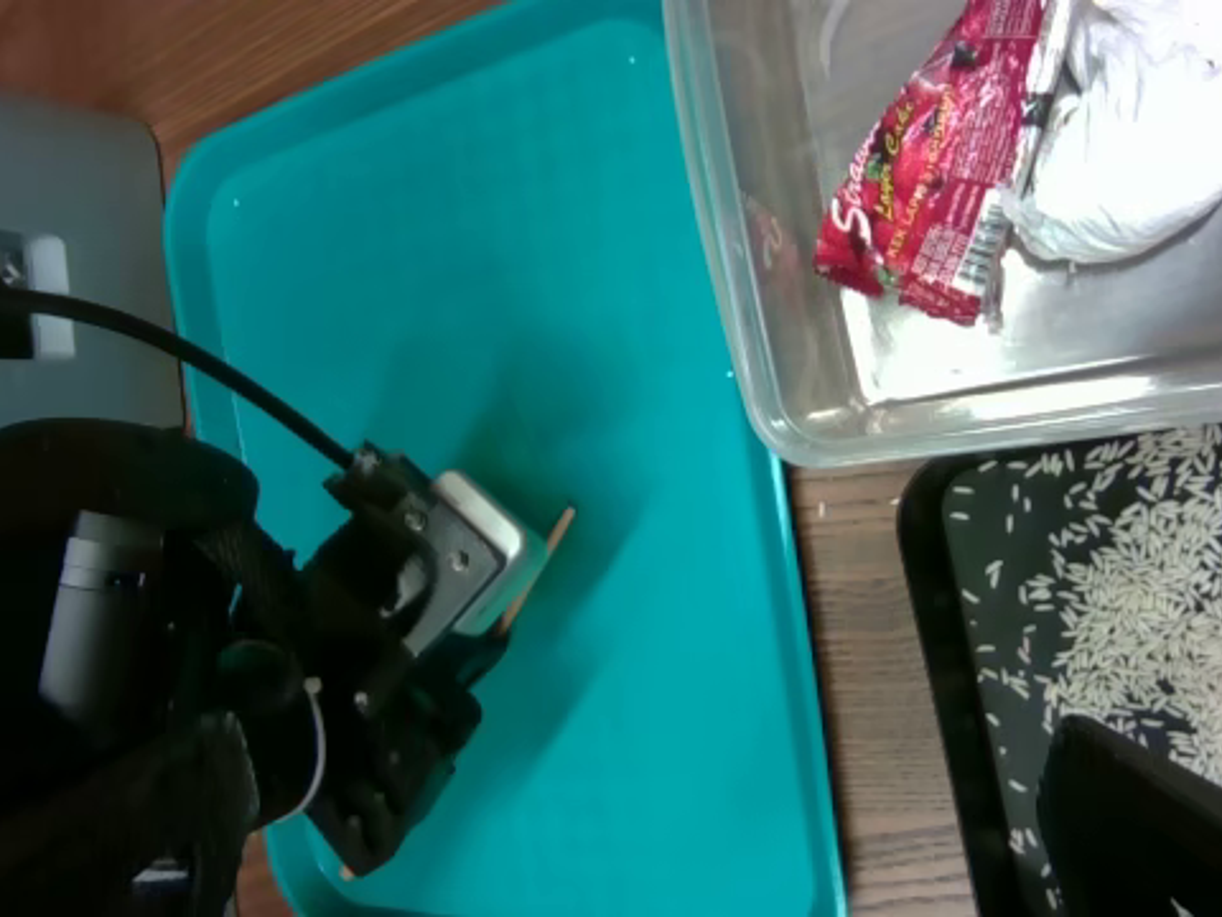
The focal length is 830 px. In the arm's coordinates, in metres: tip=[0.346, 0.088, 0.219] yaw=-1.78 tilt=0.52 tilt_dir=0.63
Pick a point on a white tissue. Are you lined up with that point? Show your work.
White tissue: at (1162, 128)
Going straight down, the gripper lands at: (885, 501)
Error right in the image ≈ 0.075 m
Error up in the image ≈ 0.112 m
Image right, in the arm's axes = (cos(yaw), sin(yaw)) = (cos(-1.78), sin(-1.78)) = (-0.208, -0.978)
Image up, in the arm's axes = (-sin(yaw), cos(yaw)) = (0.978, -0.208)
Move = error right * image right + error up * image up = 0.075 * (-0.208, -0.978) + 0.112 * (0.978, -0.208) = (0.094, -0.097) m
Target = tip + move = (0.346, 0.088) + (0.094, -0.097) = (0.440, -0.009) m
Distance to move = sqrt(0.094^2 + (-0.097)^2) = 0.135 m
Lined up (within 0.02 m)? 0.135 >= 0.02, so no
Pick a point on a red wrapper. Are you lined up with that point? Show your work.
Red wrapper: at (912, 233)
Going straight down, the gripper lands at: (885, 501)
Error right in the image ≈ 0.009 m
Error up in the image ≈ 0.092 m
Image right, in the arm's axes = (cos(yaw), sin(yaw)) = (cos(-1.78), sin(-1.78)) = (-0.208, -0.978)
Image up, in the arm's axes = (-sin(yaw), cos(yaw)) = (0.978, -0.208)
Move = error right * image right + error up * image up = 0.009 * (-0.208, -0.978) + 0.092 * (0.978, -0.208) = (0.088, -0.028) m
Target = tip + move = (0.346, 0.088) + (0.088, -0.028) = (0.434, 0.060) m
Distance to move = sqrt(0.088^2 + (-0.028)^2) = 0.092 m
Lined up (within 0.02 m)? 0.092 >= 0.02, so no
